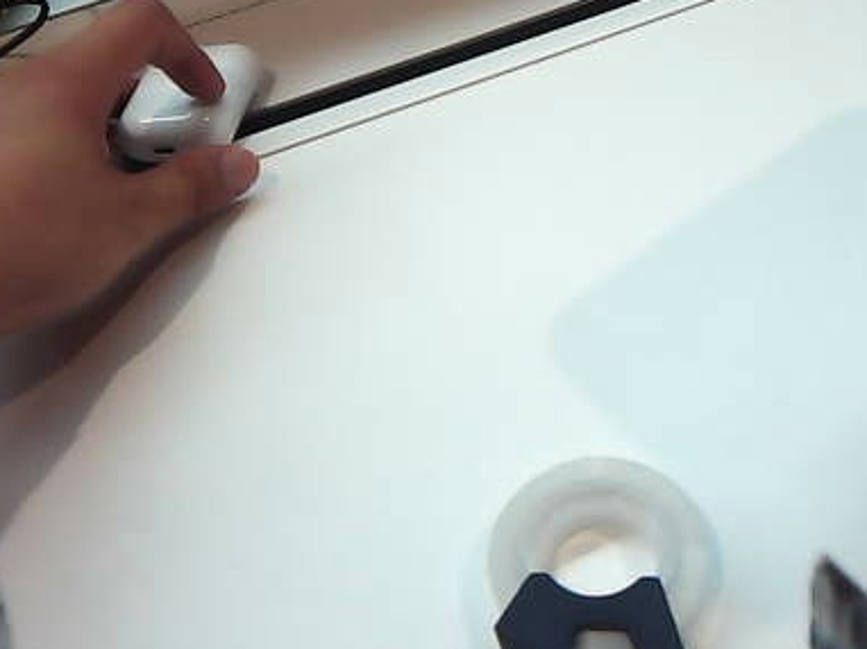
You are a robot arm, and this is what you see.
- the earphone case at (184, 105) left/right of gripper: Left
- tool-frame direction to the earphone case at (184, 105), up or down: Down
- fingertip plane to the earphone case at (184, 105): 26.4 centimeters
